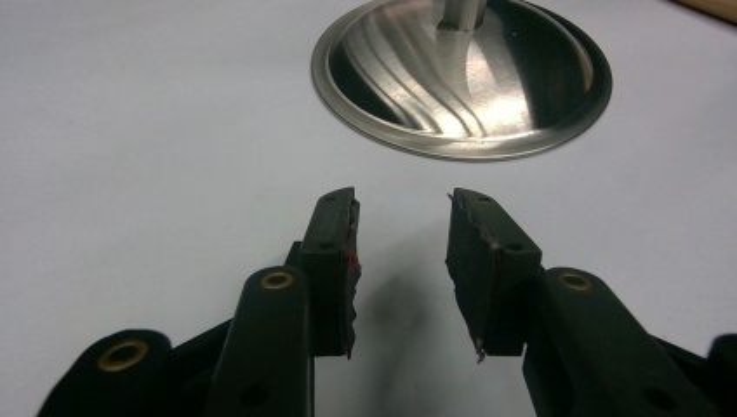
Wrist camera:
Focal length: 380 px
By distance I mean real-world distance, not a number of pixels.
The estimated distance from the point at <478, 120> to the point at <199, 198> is 4.6 inches.
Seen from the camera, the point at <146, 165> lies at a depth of 6.1 inches.
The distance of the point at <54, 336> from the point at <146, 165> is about 2.8 inches.
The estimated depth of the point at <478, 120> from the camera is 6.2 inches.
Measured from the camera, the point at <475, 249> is 2.9 inches away.
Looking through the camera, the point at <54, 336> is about 4.4 inches away.
